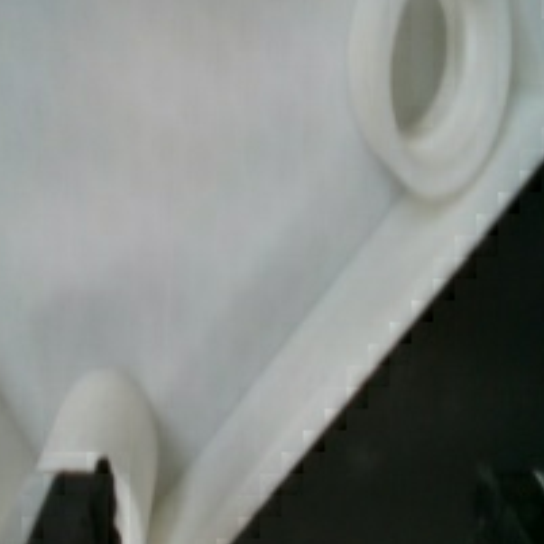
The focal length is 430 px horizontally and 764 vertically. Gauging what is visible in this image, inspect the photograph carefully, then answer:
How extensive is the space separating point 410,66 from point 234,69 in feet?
0.165

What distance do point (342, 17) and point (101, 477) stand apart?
91mm

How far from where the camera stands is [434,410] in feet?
0.492

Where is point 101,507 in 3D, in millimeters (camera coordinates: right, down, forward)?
(-31, 24, 77)

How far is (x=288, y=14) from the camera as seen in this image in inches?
4.72

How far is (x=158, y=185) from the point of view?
12.5cm

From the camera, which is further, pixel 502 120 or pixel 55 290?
pixel 55 290

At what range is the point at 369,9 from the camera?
11.0 cm

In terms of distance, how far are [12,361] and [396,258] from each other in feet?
0.381

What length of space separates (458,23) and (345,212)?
41 mm

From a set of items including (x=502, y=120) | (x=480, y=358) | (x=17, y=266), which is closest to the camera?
(x=502, y=120)

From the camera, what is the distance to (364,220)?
0.132 metres

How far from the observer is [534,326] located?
14.8 centimetres

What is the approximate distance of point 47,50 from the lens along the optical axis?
0.381 ft

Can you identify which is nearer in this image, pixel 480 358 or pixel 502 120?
pixel 502 120

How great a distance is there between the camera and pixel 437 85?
0.125 m

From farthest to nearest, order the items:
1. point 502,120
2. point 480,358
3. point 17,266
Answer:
1. point 480,358
2. point 17,266
3. point 502,120

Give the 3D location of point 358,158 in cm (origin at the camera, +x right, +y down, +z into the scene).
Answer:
(2.6, -1.9, 12.9)

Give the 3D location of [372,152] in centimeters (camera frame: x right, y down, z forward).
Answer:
(3.0, -2.0, 12.8)

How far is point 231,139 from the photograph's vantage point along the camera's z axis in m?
0.125

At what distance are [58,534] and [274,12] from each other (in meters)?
0.090

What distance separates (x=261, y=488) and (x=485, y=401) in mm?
87
